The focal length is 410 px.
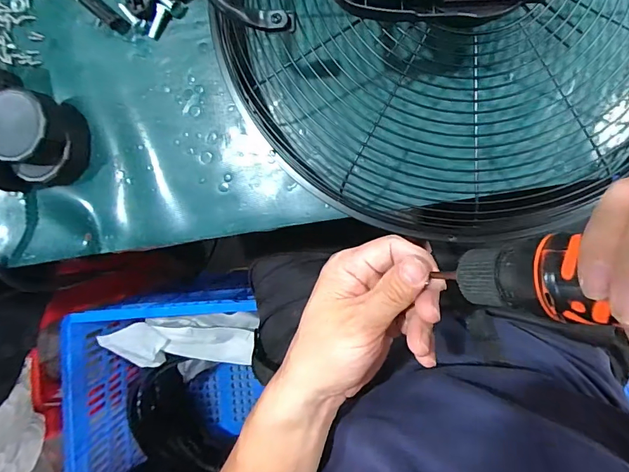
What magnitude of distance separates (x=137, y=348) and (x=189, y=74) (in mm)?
586

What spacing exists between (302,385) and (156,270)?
35.98 inches

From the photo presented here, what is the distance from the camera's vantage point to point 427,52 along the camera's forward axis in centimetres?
36.3

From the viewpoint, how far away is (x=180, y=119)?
15.97 inches

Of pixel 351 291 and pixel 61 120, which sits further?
pixel 61 120

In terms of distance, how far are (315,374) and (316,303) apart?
47mm

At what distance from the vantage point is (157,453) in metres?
1.160

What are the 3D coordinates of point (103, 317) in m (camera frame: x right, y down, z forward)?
(-0.377, 0.144, 0.810)

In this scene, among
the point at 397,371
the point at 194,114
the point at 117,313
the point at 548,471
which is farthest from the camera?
the point at 117,313

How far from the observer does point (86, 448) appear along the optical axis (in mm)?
859

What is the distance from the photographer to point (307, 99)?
0.384 metres

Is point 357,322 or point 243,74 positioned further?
point 243,74

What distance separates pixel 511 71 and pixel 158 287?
3.367 feet

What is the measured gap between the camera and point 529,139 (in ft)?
1.129

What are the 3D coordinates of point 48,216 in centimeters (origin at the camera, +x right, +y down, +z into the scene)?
(-25.9, -2.2, 43.7)

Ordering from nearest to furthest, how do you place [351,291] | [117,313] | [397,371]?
[351,291], [397,371], [117,313]

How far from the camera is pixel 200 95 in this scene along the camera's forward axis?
1.336ft

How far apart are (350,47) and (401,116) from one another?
0.082 m

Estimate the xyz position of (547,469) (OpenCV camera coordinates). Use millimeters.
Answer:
(131, 129, 224)

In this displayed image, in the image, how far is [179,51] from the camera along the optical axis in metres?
0.406

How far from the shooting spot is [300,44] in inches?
14.94

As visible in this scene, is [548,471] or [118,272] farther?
[118,272]

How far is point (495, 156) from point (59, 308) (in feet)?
3.113
